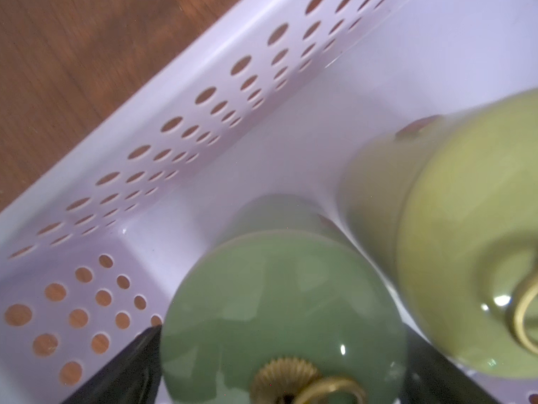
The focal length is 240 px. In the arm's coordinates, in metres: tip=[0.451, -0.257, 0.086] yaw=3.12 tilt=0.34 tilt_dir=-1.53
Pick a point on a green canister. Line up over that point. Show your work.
Green canister: at (275, 295)
Going straight down, the gripper lands at: (280, 264)
Error right in the picture ≈ -0.001 m
Error up in the picture ≈ 0.028 m (measured parallel to the ground, though from here the point appears below the landing spot)
Picture right, in the arm's axes = (cos(yaw), sin(yaw)) = (cos(3.12), sin(3.12)) = (-1.000, 0.022)
Picture up, in the arm's axes = (-sin(yaw), cos(yaw)) = (-0.022, -1.000)
Move = error right · picture right + error up · picture up = -0.001 · (-1.000, 0.022) + 0.028 · (-0.022, -1.000) = (0.000, -0.028) m
New position = tip + move = (0.451, -0.257) + (0.000, -0.028) = (0.451, -0.285) m
Length of the move = √(0.000² + (-0.028)²) = 0.028 m
Already lined up (within 0.02 m)? 0.028 ≥ 0.02, so no
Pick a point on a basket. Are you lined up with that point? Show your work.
Basket: at (164, 126)
Going straight down, the gripper lands at: (280, 264)
Error right in the picture ≈ -0.040 m
Error up in the picture ≈ 0.074 m
Picture right, in the arm's axes = (cos(yaw), sin(yaw)) = (cos(3.12), sin(3.12)) = (-1.000, 0.022)
Picture up, in the arm's axes = (-sin(yaw), cos(yaw)) = (-0.022, -1.000)
Move = error right · picture right + error up · picture up = -0.040 · (-1.000, 0.022) + 0.074 · (-0.022, -1.000) = (0.038, -0.075) m
New position = tip + move = (0.451, -0.257) + (0.038, -0.075) = (0.489, -0.332) m
Length of the move = √(0.038² + (-0.075)²) = 0.084 m
Lined up (within 0.02 m)? 0.084 ≥ 0.02, so no
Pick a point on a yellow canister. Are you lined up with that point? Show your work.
Yellow canister: at (495, 199)
Going straight down, the gripper lands at: (280, 264)
Error right in the picture ≈ 0.057 m
Error up in the picture ≈ 0.053 m
Picture right, in the arm's axes = (cos(yaw), sin(yaw)) = (cos(3.12), sin(3.12)) = (-1.000, 0.022)
Picture up, in the arm's axes = (-sin(yaw), cos(yaw)) = (-0.022, -1.000)
Move = error right · picture right + error up · picture up = 0.057 · (-1.000, 0.022) + 0.053 · (-0.022, -1.000) = (-0.058, -0.052) m
New position = tip + move = (0.451, -0.257) + (-0.058, -0.052) = (0.393, -0.309) m
Length of the move = √((-0.058)² + (-0.052)²) = 0.078 m
Lined up (within 0.02 m)? 0.078 ≥ 0.02, so no
